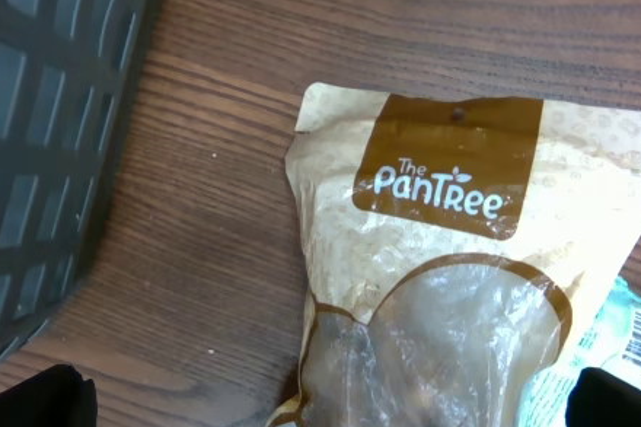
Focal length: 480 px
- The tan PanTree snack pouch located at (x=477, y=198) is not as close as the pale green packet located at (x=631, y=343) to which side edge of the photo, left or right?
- right
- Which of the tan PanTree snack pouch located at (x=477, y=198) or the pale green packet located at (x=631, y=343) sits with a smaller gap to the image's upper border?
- the tan PanTree snack pouch
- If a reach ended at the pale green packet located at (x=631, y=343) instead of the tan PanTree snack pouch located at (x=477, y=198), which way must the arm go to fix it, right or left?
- left
